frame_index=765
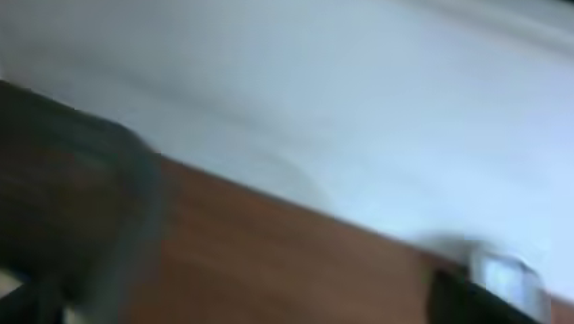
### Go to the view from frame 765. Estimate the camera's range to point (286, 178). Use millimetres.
667

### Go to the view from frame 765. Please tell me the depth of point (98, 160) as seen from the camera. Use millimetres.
336

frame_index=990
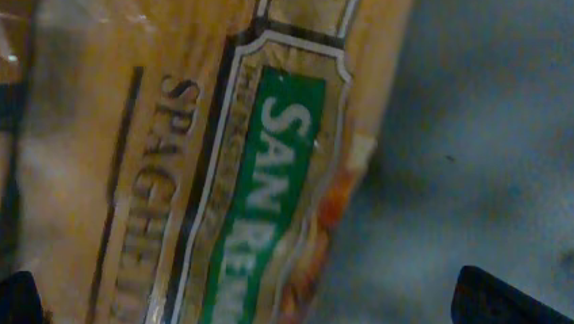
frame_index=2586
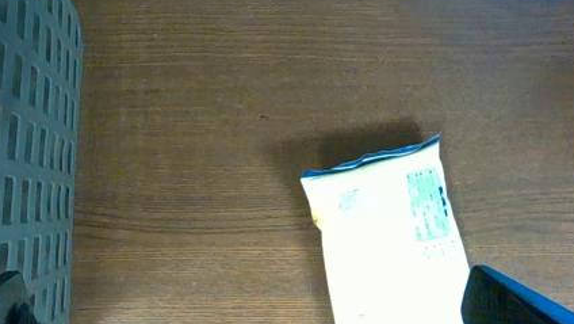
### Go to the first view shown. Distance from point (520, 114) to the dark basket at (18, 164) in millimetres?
517

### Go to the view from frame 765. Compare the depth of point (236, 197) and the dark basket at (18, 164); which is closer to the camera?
dark basket at (18, 164)

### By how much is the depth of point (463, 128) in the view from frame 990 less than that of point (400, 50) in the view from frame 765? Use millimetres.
362

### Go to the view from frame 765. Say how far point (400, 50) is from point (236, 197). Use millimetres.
328

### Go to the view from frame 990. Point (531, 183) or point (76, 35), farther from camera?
point (531, 183)

